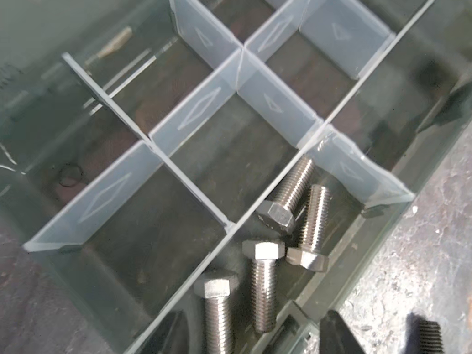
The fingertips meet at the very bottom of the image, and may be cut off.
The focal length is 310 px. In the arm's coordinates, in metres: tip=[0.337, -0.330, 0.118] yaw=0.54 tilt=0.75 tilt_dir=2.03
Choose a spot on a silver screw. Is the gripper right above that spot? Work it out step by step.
Silver screw: at (264, 253)
Where the gripper would land: (235, 294)
Offset right in the image ≈ 0.017 m
Offset up in the image ≈ 0.021 m
Image right, in the arm's axes = (cos(yaw), sin(yaw)) = (cos(0.54), sin(0.54)) = (0.858, 0.514)
Image up, in the arm's axes = (-sin(yaw), cos(yaw)) = (-0.514, 0.858)
Move = offset right × image right + offset up × image up = 0.017 × (0.858, 0.514) + 0.021 × (-0.514, 0.858) = (0.004, 0.027) m
Target = tip + move = (0.337, -0.330) + (0.004, 0.027) = (0.341, -0.303) m
Distance to move = √(0.004² + 0.027²) = 0.027 m
Lined up (within 0.02 m)? 0.027 ≥ 0.02, so no
